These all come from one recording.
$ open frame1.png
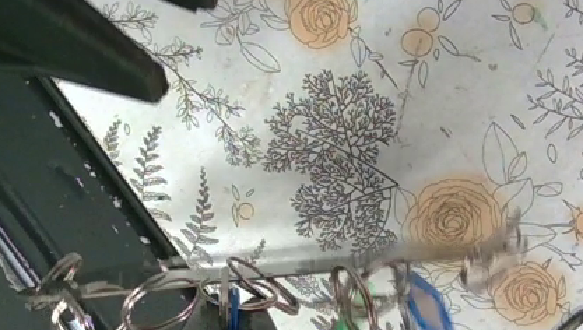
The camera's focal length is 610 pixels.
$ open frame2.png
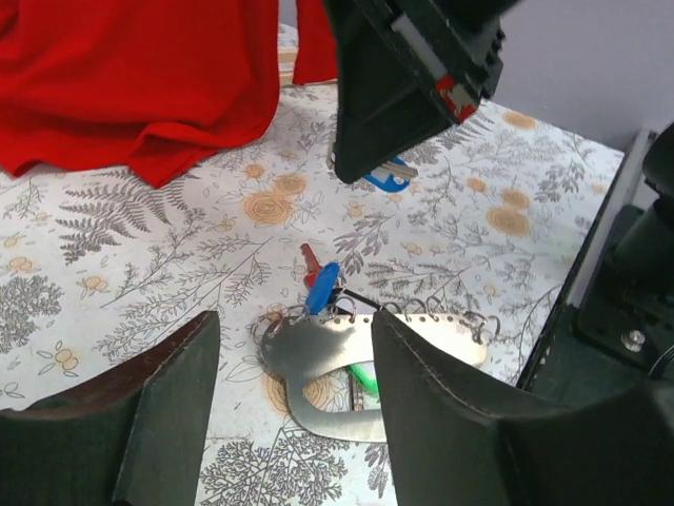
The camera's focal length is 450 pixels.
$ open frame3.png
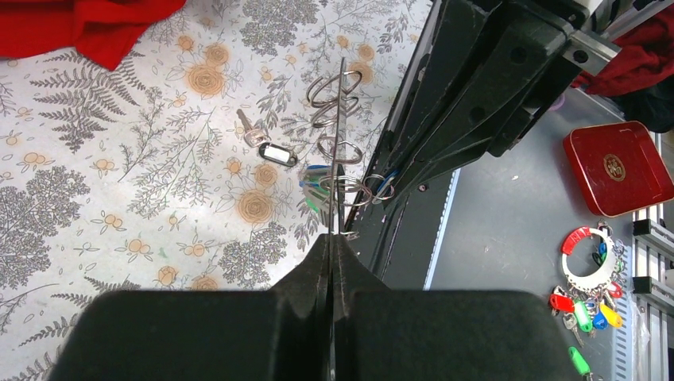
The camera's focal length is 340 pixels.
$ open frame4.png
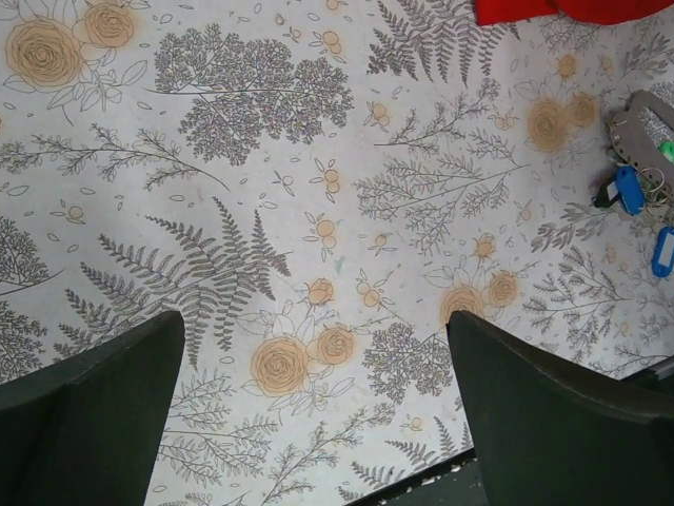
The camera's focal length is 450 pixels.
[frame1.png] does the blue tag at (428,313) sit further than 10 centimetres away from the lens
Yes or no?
yes
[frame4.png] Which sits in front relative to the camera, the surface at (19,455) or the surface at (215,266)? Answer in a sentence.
It looks like the surface at (19,455) is nearer.
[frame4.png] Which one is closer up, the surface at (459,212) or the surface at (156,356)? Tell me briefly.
Should be the surface at (156,356).
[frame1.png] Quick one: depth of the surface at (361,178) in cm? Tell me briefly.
26.9 centimetres from the camera.
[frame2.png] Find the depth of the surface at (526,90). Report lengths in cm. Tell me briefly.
Close to 63.1 centimetres.
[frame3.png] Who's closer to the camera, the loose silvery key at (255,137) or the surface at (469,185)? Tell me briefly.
The loose silvery key at (255,137), I think.
